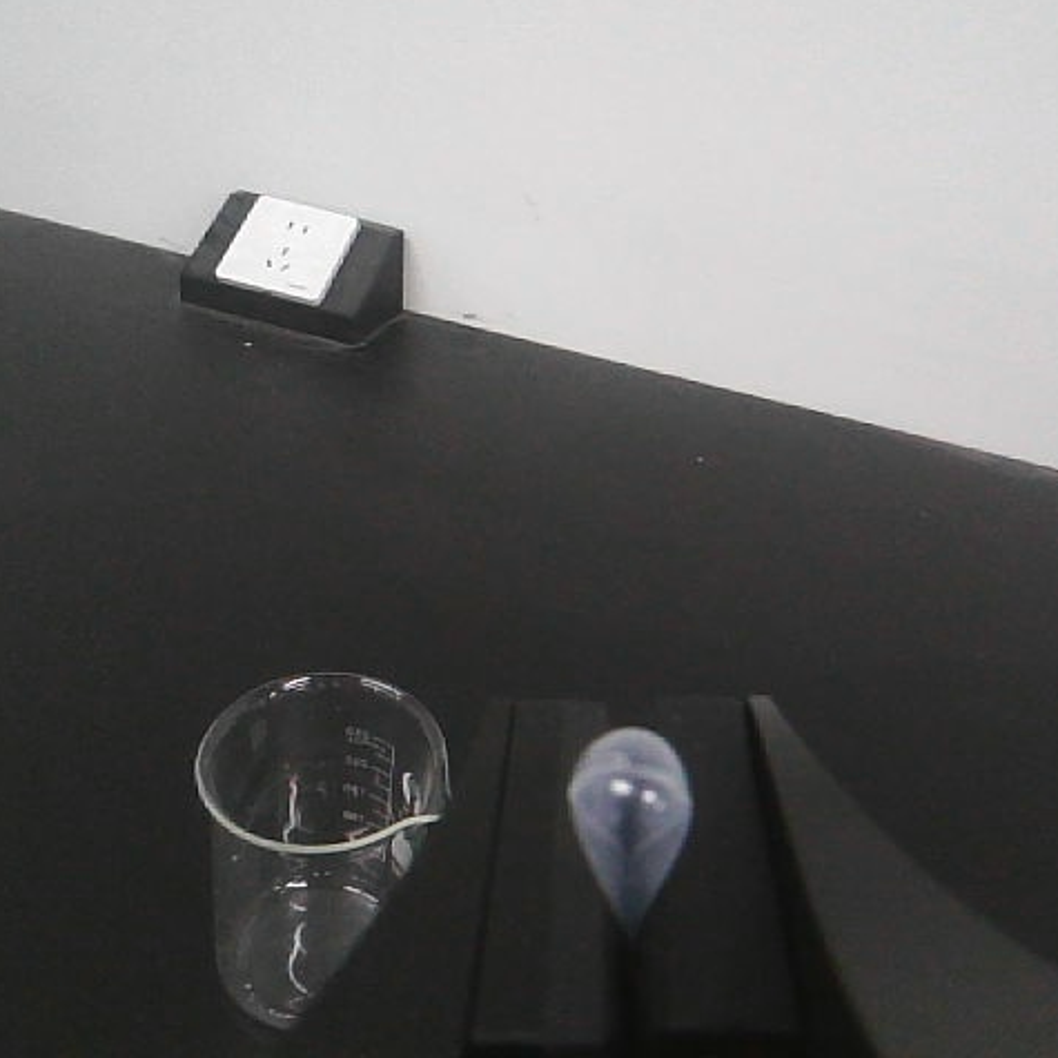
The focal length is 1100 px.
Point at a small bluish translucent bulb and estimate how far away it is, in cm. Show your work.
Pixel: (631, 800)
Endpoints: (607, 732), (659, 889)
Apparent size = √((659 - 607)² + (889 - 732)²) = 165 px
True size ≈ 1.5 cm
Distance from the camera = focal length · true size / apparent size = 1100 · 1.5 / 165 = 10.0 cm
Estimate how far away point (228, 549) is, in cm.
59.3
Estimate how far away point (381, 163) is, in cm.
84.0
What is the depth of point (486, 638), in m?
0.566
